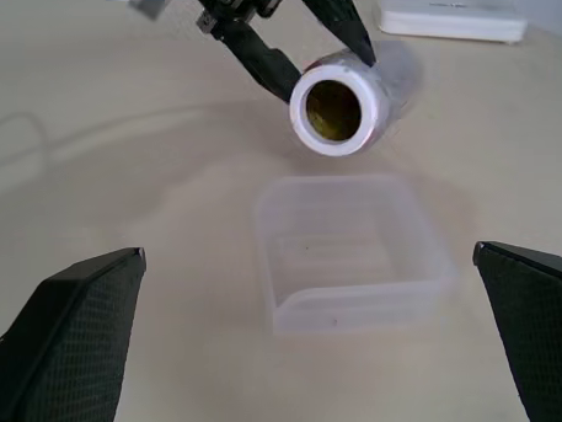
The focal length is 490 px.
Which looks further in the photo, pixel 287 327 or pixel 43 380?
pixel 287 327

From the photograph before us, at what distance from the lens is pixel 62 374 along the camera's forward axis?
63mm

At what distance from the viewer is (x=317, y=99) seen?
11.71 inches

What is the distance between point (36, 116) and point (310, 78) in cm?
31.1

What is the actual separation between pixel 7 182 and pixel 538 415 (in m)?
0.412

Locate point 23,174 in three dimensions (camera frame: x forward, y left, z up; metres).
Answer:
(0.400, 0.213, 0.031)

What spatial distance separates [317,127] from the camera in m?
0.297

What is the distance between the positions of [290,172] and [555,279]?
1.138 ft

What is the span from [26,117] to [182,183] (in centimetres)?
18.3

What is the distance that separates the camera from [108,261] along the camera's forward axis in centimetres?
8.9

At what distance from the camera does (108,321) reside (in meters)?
0.081

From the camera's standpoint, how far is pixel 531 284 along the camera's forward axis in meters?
0.082

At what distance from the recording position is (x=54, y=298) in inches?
2.82

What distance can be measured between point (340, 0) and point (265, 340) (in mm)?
202

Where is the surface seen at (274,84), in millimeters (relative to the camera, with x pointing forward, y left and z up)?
(331, 4, 86)

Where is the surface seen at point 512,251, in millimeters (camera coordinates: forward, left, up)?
(92, -44, -8)

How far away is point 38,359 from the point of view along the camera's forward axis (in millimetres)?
60

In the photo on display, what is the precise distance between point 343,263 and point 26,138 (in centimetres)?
30.5

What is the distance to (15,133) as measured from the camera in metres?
0.437

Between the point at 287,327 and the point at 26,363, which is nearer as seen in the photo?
the point at 26,363
